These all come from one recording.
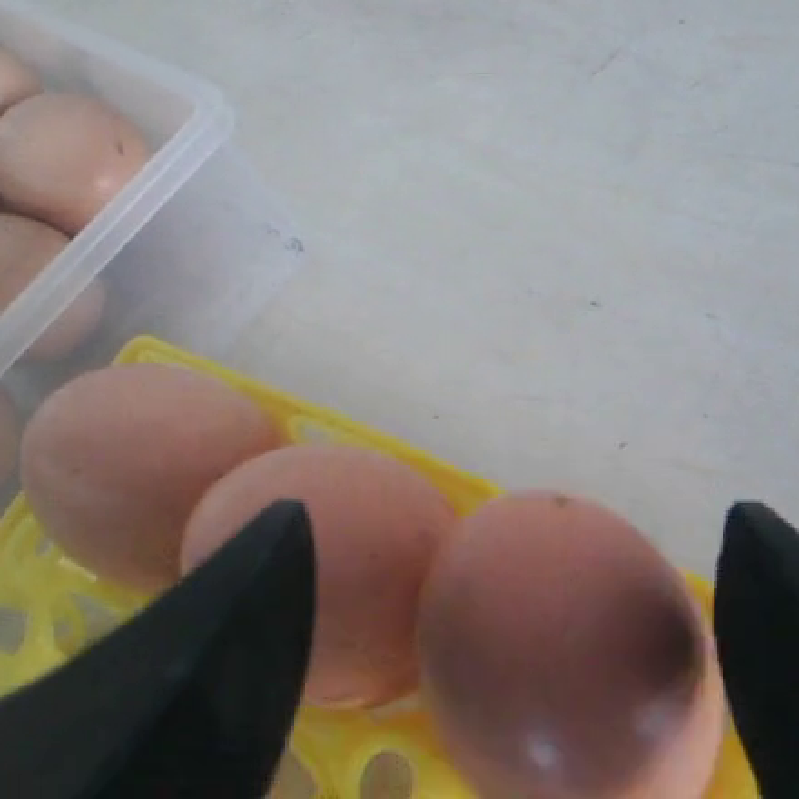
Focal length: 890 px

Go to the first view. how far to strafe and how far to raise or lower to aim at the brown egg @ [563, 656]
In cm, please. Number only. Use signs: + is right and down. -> (0.5, 0.2)
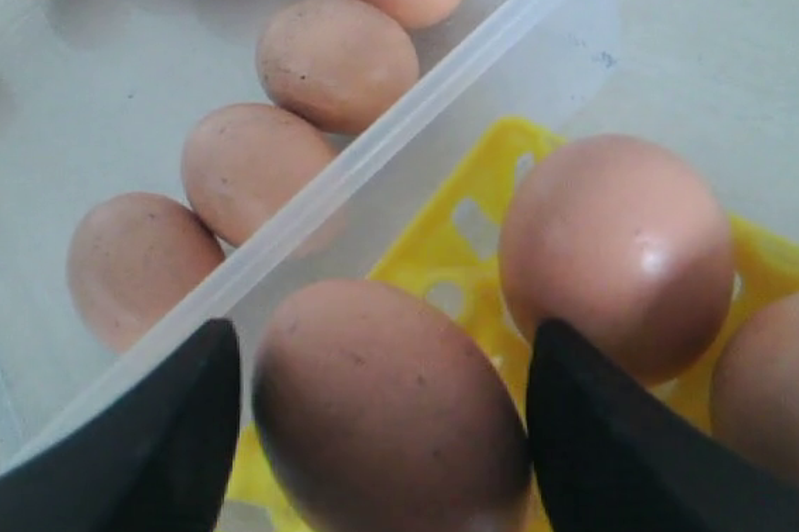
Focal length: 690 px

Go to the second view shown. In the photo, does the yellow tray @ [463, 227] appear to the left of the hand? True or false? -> False.
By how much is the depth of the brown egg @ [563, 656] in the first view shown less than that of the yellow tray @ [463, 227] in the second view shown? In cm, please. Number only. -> 6.7
